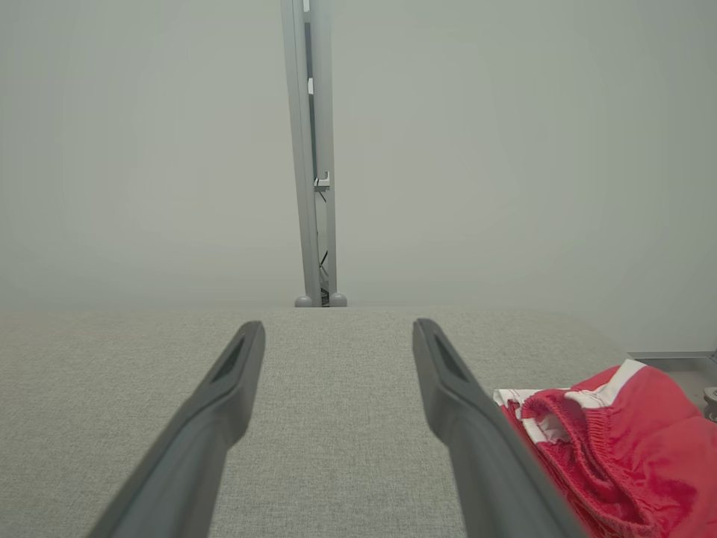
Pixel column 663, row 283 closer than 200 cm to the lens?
yes
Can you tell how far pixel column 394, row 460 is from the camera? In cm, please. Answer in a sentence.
The picture puts pixel column 394, row 460 at a depth of 27.1 cm.
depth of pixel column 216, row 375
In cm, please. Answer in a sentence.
The distance from the camera to pixel column 216, row 375 is 8.2 cm.
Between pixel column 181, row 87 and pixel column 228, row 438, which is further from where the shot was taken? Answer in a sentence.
Between pixel column 228, row 438 and pixel column 181, row 87, the more distant from the lens is pixel column 181, row 87.
